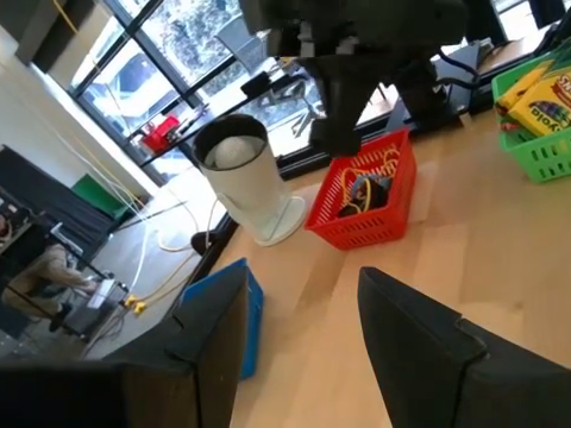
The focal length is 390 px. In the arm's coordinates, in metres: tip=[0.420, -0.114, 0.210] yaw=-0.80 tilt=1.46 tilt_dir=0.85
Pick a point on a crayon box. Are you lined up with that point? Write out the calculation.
Crayon box: at (559, 95)
Going straight down, the gripper lands: below the image
Error right in the image: about 0.220 m
Error up in the image: about 0.284 m
Image right, in the arm's axes = (cos(yaw), sin(yaw)) = (cos(-0.80), sin(-0.80)) = (0.697, -0.717)
Image up, in the arm's axes = (-sin(yaw), cos(yaw)) = (0.717, 0.697)
Move = error right * image right + error up * image up = 0.220 * (0.697, -0.717) + 0.284 * (0.717, 0.697) = (0.357, 0.040) m
New position = tip + move = (0.420, -0.114) + (0.357, 0.040) = (0.777, -0.074) m
Distance to move = sqrt(0.357^2 + 0.040^2) = 0.359 m
Lined up (within 0.02 m)? 0.359 >= 0.02, so no
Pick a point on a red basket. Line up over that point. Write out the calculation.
Red basket: at (370, 196)
Going straight down, the gripper lands: below the image
Error right in the image: about 0.024 m
Error up in the image: about 0.307 m
Image right, in the arm's axes = (cos(yaw), sin(yaw)) = (cos(-0.80), sin(-0.80)) = (0.697, -0.717)
Image up, in the arm's axes = (-sin(yaw), cos(yaw)) = (0.717, 0.697)
Move = error right * image right + error up * image up = 0.024 * (0.697, -0.717) + 0.307 * (0.717, 0.697) = (0.237, 0.197) m
New position = tip + move = (0.420, -0.114) + (0.237, 0.197) = (0.657, 0.083) m
Distance to move = sqrt(0.237^2 + 0.197^2) = 0.308 m
Lined up before the move (within 0.02 m)? 0.308 >= 0.02, so no
